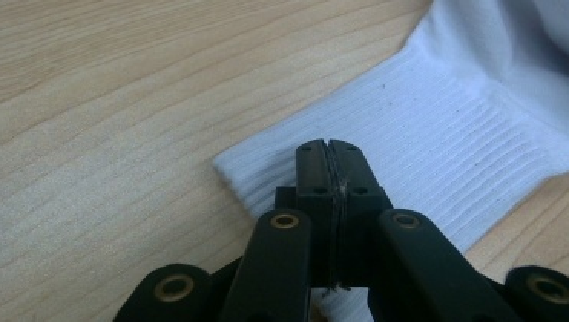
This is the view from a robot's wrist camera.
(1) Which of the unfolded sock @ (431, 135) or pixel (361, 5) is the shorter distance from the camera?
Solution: The unfolded sock @ (431, 135).
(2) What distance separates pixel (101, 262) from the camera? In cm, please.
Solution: 9.9 cm.
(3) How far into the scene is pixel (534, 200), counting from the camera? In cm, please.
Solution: 12.3 cm.
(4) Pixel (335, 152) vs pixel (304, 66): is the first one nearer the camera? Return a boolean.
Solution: True
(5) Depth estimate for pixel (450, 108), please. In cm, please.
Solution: 12.3 cm.
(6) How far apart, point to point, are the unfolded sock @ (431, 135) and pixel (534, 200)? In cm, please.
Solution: 5.0 cm.
